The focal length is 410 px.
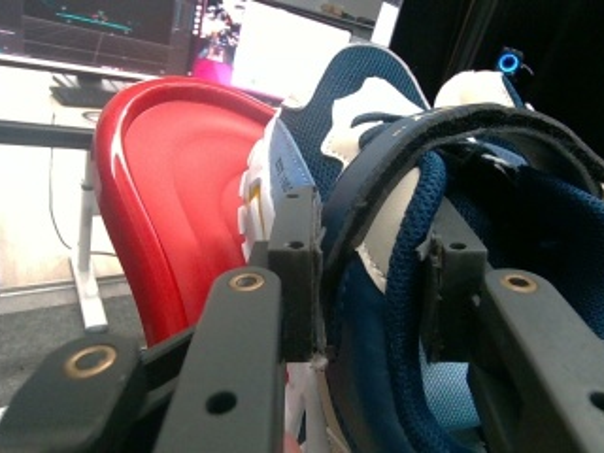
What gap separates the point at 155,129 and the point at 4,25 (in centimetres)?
131.0

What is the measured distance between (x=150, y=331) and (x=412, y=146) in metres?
0.13

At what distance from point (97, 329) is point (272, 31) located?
129.7cm

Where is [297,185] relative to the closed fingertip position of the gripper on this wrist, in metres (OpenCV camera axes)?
(-0.014, -0.008, 0.026)

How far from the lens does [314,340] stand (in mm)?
85

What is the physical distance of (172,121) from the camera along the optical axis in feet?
0.75

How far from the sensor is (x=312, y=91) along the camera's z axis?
169mm

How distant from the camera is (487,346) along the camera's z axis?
0.07m

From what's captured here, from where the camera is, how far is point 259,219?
15.8 cm

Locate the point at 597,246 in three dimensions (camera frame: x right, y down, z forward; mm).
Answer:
(78, 5, 101)

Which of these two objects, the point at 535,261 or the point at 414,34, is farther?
the point at 414,34

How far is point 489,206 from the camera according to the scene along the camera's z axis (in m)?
0.14

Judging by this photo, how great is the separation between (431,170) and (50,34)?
1.50 m

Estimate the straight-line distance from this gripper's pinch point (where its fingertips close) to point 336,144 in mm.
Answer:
50

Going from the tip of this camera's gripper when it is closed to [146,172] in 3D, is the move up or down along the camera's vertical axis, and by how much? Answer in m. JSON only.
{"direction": "up", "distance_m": 0.021}

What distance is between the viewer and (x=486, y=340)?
7.2 centimetres

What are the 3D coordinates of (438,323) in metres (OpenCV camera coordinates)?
(0.028, 0.020, 0.081)

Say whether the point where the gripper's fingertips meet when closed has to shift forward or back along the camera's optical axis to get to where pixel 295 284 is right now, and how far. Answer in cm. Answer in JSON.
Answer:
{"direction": "back", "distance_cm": 2.4}

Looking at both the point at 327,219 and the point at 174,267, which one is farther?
the point at 174,267

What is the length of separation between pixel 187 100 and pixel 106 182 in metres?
0.07

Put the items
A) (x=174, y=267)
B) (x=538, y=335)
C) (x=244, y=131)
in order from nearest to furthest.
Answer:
(x=538, y=335) → (x=174, y=267) → (x=244, y=131)

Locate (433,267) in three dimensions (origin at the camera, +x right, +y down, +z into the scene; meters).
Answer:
(0.027, 0.008, 0.082)

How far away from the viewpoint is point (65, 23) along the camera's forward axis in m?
1.27

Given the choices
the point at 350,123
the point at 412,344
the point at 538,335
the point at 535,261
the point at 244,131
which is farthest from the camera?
the point at 244,131

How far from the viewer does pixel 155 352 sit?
7.3 centimetres

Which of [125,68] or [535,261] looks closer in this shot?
[535,261]

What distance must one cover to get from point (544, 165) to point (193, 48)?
5.458ft
